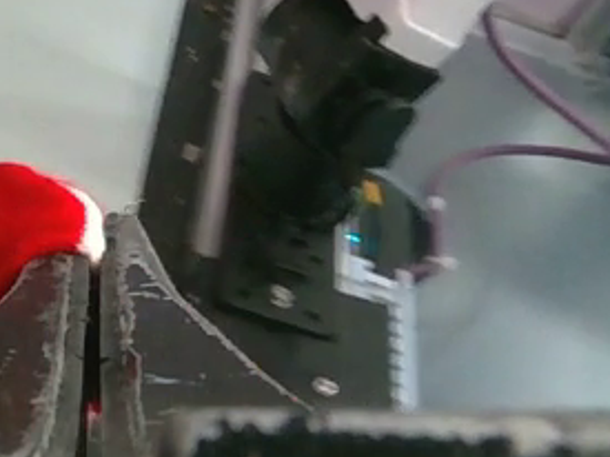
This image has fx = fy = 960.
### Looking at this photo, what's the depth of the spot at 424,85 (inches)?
~19.6 in.

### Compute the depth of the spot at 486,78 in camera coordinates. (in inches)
~30.7 in.

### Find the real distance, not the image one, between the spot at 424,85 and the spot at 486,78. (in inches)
~11.7 in.

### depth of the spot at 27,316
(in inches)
~3.8 in.

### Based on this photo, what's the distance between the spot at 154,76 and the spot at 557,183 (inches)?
~11.9 in.

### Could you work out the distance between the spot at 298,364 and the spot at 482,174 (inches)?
~9.6 in.

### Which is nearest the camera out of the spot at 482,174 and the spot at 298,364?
The spot at 298,364.

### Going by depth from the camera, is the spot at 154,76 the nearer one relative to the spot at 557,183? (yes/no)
Yes.

